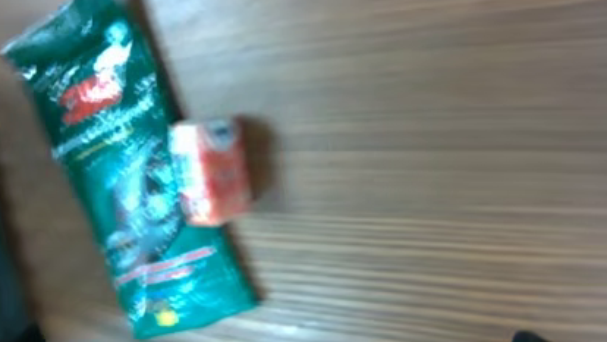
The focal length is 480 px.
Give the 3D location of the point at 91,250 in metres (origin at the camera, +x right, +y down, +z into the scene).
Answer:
(-0.206, 0.077, 0.447)

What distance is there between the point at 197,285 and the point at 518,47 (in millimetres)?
290

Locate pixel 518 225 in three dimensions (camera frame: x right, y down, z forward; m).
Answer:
(0.136, 0.035, 0.308)

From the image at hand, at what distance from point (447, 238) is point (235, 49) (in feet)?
0.666

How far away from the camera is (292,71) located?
0.341m

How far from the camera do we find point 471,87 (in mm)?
302

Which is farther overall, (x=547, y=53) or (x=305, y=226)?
(x=305, y=226)

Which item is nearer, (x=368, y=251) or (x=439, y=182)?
(x=439, y=182)

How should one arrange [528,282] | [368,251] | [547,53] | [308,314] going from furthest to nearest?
1. [308,314]
2. [368,251]
3. [528,282]
4. [547,53]

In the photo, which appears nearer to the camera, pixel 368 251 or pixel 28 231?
pixel 368 251

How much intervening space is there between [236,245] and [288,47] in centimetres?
16.2

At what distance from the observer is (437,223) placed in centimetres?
32.6

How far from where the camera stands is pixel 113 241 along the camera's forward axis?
41.2cm

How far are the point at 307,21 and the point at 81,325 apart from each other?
37.8cm

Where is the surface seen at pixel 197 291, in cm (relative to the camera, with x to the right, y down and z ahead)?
(-8.9, 10.0, 38.9)

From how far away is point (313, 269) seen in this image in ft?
1.199

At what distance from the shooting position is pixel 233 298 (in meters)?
0.381

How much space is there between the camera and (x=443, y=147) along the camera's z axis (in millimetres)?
315

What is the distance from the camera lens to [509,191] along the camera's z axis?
30.6 cm

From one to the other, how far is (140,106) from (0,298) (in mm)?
283

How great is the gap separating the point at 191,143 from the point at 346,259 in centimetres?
14.1

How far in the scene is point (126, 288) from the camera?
41.7 centimetres

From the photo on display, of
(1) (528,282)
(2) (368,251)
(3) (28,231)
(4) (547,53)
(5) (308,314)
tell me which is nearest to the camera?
(4) (547,53)
